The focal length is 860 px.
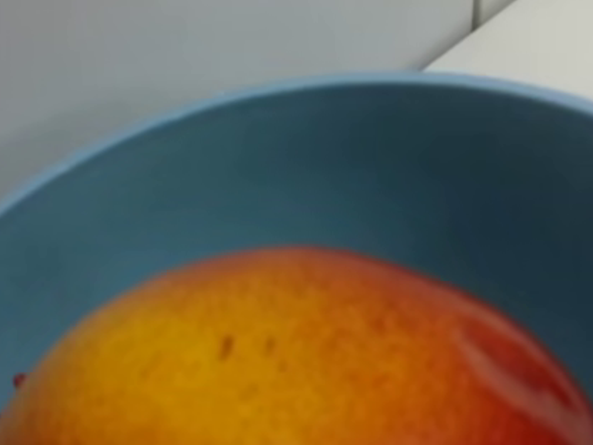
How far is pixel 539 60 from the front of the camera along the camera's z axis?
326mm

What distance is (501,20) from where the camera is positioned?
345mm

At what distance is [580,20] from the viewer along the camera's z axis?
33.5cm

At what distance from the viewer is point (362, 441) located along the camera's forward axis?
0.246 feet

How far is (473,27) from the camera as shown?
359mm

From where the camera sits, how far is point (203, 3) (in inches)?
9.94

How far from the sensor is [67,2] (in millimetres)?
220

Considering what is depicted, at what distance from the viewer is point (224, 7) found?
0.259 metres
